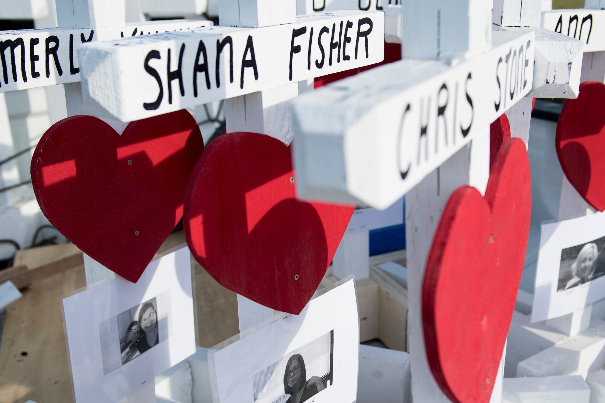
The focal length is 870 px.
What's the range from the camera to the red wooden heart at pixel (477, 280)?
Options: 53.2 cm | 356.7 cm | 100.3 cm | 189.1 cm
100.3 cm
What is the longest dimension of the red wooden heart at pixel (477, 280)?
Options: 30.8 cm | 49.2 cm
30.8 cm
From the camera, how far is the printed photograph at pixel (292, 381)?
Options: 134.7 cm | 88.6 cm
134.7 cm
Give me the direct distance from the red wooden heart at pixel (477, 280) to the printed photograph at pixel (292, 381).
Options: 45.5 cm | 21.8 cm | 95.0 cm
45.5 cm
